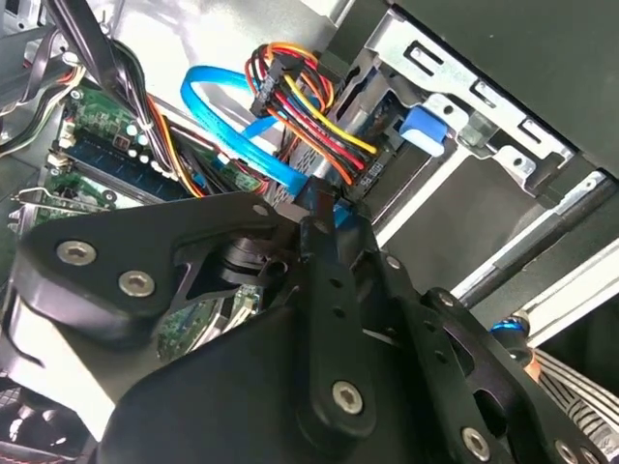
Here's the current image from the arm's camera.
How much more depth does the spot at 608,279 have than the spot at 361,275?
26.6cm
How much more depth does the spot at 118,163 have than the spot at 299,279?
18.9cm
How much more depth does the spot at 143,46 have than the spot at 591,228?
12.8cm
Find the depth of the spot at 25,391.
30.8cm
